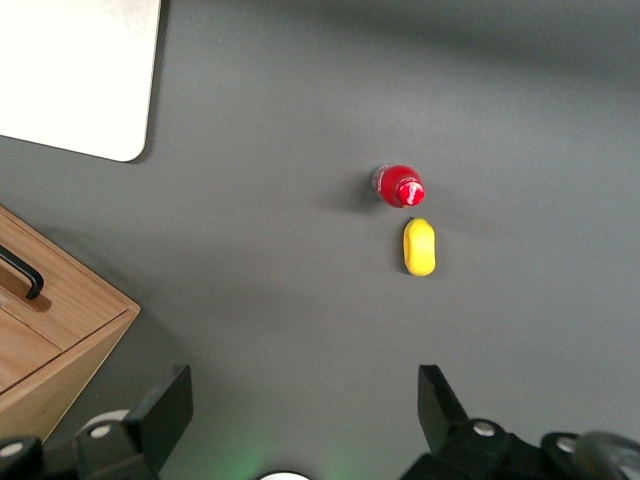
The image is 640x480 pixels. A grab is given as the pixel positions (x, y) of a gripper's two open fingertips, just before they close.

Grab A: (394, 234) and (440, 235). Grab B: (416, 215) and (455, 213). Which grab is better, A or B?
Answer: A

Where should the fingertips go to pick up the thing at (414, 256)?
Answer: [[396, 245], [437, 244]]

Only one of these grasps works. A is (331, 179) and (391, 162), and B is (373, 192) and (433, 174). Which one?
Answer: B

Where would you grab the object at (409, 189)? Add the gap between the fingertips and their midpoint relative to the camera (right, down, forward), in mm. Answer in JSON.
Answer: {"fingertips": [[389, 213], [412, 163]], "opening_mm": 60, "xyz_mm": [85, -57, 427]}

